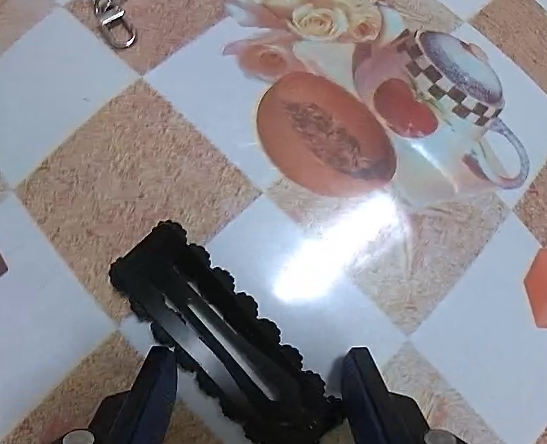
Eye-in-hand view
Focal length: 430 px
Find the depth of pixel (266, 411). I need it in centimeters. 11.2 cm
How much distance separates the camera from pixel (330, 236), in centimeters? 13.6 cm
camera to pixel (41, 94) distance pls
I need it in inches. 5.8 in
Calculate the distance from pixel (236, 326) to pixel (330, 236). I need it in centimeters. 4.2 cm
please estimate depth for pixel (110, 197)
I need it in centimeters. 13.6 cm
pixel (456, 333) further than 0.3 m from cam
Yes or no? No
